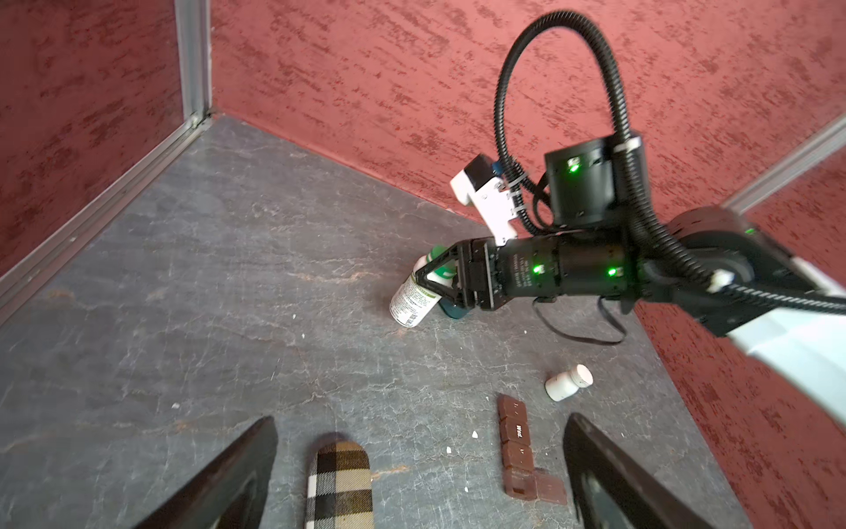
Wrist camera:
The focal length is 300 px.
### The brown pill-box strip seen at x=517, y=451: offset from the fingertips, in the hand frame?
right by 13.4cm; down by 30.3cm; forward by 18.9cm

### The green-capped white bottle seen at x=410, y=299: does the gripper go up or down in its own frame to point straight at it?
down

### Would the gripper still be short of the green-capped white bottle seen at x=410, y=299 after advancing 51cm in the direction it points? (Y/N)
N

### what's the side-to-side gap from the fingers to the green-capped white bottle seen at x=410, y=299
left by 0.8cm

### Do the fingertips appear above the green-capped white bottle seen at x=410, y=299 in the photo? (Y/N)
N

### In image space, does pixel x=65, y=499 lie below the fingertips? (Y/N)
Y

